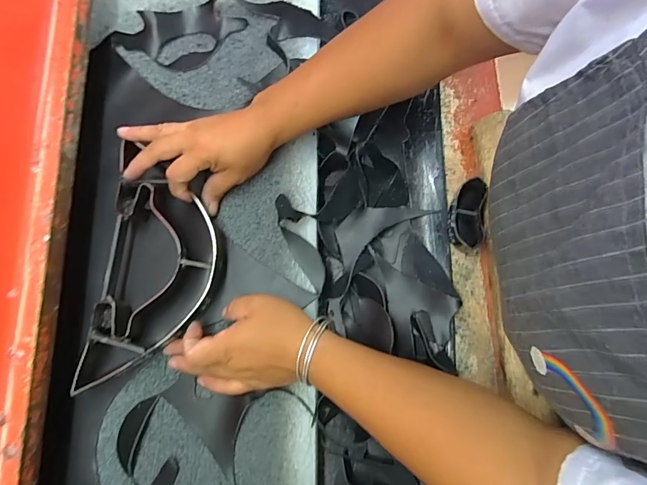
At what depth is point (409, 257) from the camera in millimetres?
439

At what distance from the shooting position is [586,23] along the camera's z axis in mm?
218

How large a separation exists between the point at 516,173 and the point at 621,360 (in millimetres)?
127

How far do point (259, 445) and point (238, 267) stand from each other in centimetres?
17.9

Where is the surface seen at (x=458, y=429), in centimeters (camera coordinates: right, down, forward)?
(10.0, 13.9, 29.1)

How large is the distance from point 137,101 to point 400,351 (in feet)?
1.365

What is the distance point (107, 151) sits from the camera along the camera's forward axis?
462 mm

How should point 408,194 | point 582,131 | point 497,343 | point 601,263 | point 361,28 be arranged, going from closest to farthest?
1. point 601,263
2. point 582,131
3. point 361,28
4. point 497,343
5. point 408,194

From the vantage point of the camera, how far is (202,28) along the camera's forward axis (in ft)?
1.590

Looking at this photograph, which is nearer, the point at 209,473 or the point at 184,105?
the point at 209,473

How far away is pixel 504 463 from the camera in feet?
0.892

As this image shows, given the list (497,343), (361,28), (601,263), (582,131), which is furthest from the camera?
(497,343)

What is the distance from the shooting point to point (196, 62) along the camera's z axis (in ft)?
1.577

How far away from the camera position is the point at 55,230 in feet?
1.239

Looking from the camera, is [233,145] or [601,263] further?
[233,145]

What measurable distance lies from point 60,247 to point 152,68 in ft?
0.801

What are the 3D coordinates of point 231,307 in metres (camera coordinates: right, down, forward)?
(-0.090, 0.064, 0.385)

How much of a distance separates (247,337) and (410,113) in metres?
0.320

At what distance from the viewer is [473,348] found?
0.411 metres

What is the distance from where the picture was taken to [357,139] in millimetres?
468

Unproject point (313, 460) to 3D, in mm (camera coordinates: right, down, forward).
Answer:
(-10, 213, 382)

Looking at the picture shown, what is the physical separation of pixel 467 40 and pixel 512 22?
0.064 m
